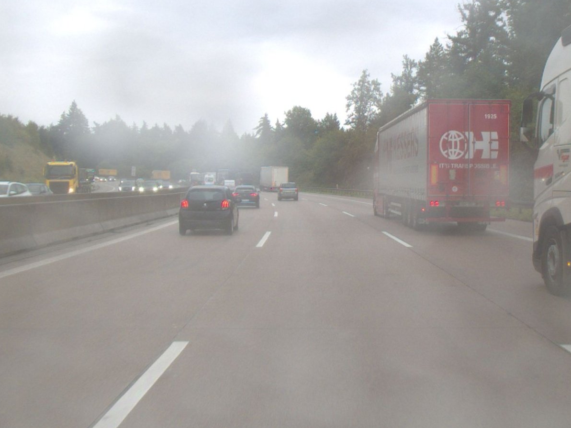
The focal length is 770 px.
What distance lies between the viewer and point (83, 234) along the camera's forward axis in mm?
22233

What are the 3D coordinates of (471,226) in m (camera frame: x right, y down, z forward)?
(5.37, 0.34, 22.08)

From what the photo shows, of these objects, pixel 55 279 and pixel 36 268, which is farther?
pixel 36 268

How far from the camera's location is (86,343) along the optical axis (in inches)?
306

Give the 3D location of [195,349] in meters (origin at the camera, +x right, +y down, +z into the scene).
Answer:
(-0.83, 1.20, 7.37)

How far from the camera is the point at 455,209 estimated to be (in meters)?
22.2

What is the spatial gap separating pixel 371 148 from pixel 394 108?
1271 millimetres

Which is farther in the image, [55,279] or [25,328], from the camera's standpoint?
[55,279]

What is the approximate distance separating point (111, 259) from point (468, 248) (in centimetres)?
838

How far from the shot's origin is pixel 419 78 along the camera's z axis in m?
22.0

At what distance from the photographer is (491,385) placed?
5.94 metres

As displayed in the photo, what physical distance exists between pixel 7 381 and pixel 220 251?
1182 cm

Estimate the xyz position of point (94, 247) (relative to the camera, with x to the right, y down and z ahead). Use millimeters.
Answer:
(-4612, 779, 19213)

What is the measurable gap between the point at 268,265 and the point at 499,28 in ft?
36.2

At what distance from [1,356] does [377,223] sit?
16.0 metres

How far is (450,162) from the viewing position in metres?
22.1

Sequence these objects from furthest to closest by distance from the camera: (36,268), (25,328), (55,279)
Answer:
(36,268)
(55,279)
(25,328)

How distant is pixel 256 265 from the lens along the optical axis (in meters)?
15.1

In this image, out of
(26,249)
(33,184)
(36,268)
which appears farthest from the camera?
(33,184)

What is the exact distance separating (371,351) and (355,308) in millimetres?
2575

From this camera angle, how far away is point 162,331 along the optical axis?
829 cm

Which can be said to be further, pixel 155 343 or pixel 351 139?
pixel 351 139

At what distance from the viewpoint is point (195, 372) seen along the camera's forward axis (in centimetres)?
655
